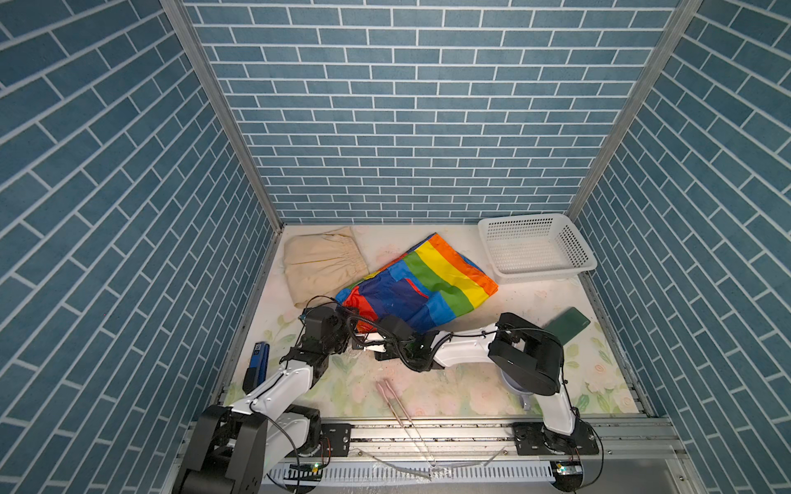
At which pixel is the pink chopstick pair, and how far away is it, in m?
(393, 393), 0.798 m
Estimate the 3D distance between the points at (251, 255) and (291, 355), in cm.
58.7
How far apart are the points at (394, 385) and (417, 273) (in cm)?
38.1
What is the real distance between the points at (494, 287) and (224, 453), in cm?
81.2
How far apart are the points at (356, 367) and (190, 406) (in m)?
0.424
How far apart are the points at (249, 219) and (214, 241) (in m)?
0.225
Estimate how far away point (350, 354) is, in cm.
89.7
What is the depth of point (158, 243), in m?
0.680
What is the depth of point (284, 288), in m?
1.049
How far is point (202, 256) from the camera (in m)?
0.822
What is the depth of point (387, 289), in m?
1.006
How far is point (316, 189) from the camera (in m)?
1.146
